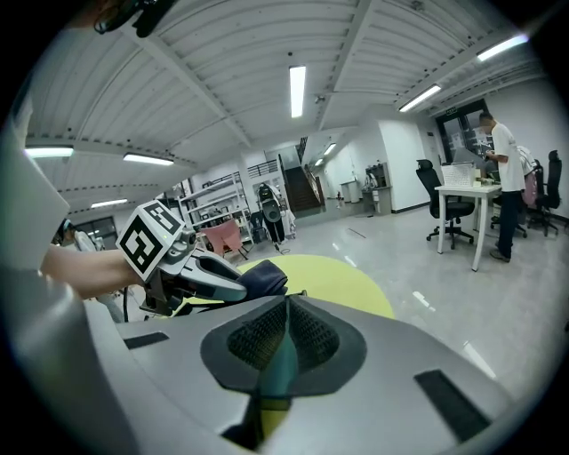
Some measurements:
[request] what is distance of the spot at pixel (387,203) to the camera
I need it in m.
[reply] 3.02 m
[request] Compute the depth of the spot at pixel (357,113) in camera coordinates. I need it in m.
[reply] 2.79 m
[request] how far is it the spot at pixel (354,139) to the spot at pixel (258,253)
I need it in m.
[reply] 4.62 m
